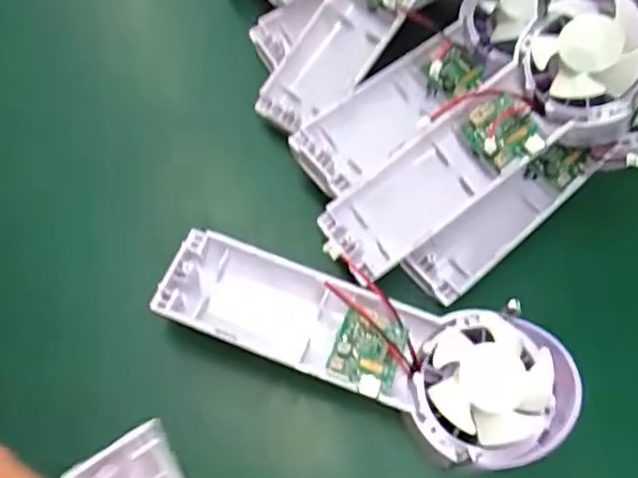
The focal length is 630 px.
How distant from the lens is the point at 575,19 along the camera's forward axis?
26.9 centimetres

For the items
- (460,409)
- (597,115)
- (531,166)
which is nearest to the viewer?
(460,409)

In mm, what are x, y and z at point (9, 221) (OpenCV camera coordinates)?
(-645, -38, 1353)

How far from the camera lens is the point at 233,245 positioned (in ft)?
0.946

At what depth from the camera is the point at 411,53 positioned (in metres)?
0.328

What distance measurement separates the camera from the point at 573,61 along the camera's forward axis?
266 mm

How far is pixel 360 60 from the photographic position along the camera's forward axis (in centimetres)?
32.6

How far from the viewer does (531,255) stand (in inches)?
13.15

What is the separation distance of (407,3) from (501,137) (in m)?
0.091

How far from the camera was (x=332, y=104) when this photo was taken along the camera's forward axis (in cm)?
31.7

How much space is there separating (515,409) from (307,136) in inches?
6.26

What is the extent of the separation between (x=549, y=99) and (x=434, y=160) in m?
0.059

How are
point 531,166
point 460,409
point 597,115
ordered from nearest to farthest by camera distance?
1. point 460,409
2. point 597,115
3. point 531,166

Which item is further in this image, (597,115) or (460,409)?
(597,115)

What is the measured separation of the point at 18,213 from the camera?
1358 mm

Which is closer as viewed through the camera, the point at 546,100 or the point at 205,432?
the point at 546,100

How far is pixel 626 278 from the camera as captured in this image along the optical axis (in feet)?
1.058

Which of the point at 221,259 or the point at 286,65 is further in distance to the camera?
the point at 286,65

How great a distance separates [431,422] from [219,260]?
0.117 metres

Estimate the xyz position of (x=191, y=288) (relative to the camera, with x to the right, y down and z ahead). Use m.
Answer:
(-0.058, 0.023, 0.290)

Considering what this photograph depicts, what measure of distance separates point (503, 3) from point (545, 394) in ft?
0.679

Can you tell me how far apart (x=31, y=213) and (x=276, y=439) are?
1197mm

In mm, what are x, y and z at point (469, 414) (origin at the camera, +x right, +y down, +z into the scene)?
(57, 67, 239)
